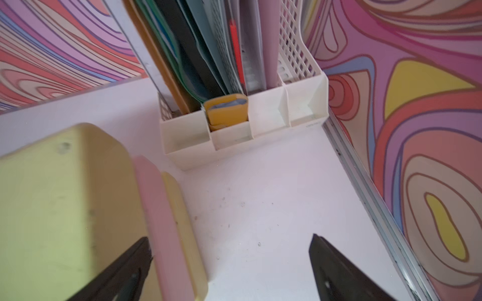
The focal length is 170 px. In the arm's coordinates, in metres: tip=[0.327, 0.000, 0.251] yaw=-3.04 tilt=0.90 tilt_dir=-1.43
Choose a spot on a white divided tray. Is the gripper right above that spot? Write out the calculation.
White divided tray: pixel (285, 109)
Going straight down, the gripper lands at: (239, 239)
Gap right in the picture: about 0.097 m
Gap up in the picture: about 0.228 m
Picture right, in the arm's axes = (cos(yaw), sin(yaw)) = (cos(-3.04), sin(-3.04)) = (-0.995, -0.101)
Picture up, in the arm's axes = (-sin(yaw), cos(yaw)) = (0.101, -0.995)
Move = gap right * picture right + gap up * picture up = 0.097 * (-0.995, -0.101) + 0.228 * (0.101, -0.995) = (-0.073, -0.237) m
Goal = tip + move = (0.327, 0.000) + (-0.073, -0.237) = (0.254, -0.237) m
Distance to move = sqrt((-0.073)^2 + (-0.237)^2) = 0.248 m
Lined up (within 0.02 m)? 0.248 >= 0.02, so no
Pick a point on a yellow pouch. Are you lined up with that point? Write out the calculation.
Yellow pouch: pixel (223, 117)
Going straight down, the gripper lands at: (239, 239)
Gap right in the picture: about -0.028 m
Gap up in the picture: about 0.184 m
Picture right, in the arm's axes = (cos(yaw), sin(yaw)) = (cos(-3.04), sin(-3.04)) = (-0.995, -0.101)
Picture up, in the arm's axes = (-sin(yaw), cos(yaw)) = (0.101, -0.995)
Move = gap right * picture right + gap up * picture up = -0.028 * (-0.995, -0.101) + 0.184 * (0.101, -0.995) = (0.046, -0.180) m
Goal = tip + move = (0.327, 0.000) + (0.046, -0.180) = (0.373, -0.180) m
Distance to move = sqrt(0.046^2 + (-0.180)^2) = 0.186 m
Lined up (within 0.02 m)? 0.186 >= 0.02, so no
